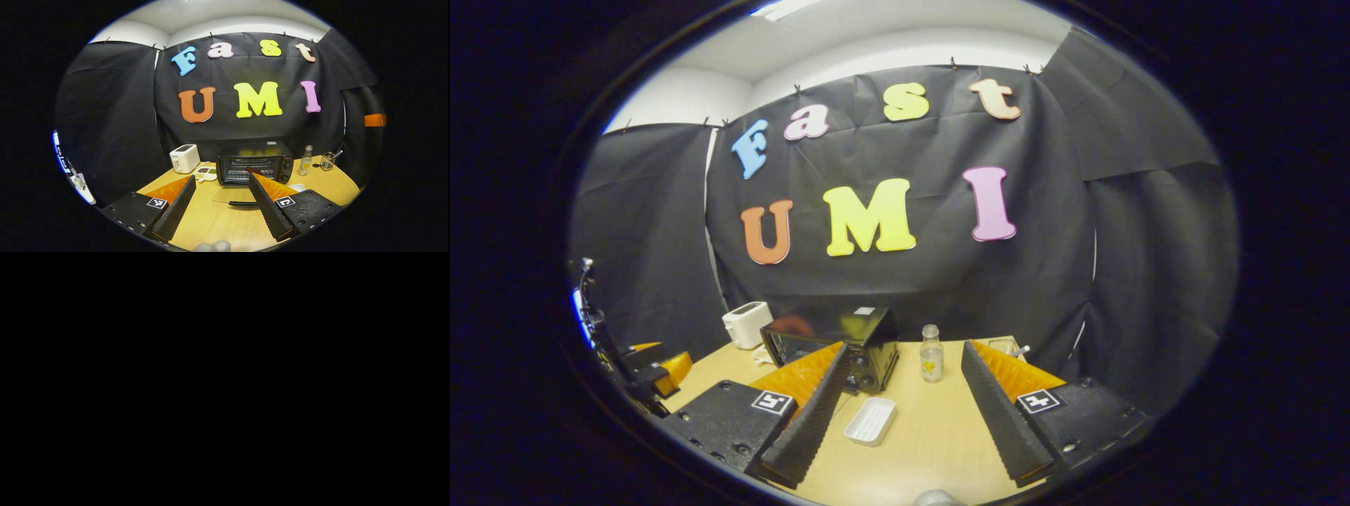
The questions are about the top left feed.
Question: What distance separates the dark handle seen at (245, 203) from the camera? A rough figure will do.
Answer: The depth is 30 centimetres.

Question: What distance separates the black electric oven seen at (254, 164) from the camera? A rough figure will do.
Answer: The depth is 56 centimetres.

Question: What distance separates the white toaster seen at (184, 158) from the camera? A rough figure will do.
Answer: The depth is 58 centimetres.

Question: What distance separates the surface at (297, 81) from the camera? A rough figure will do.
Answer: The depth is 65 centimetres.

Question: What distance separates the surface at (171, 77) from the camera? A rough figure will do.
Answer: The depth is 82 centimetres.

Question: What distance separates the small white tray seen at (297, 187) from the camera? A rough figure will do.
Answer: The depth is 32 centimetres.

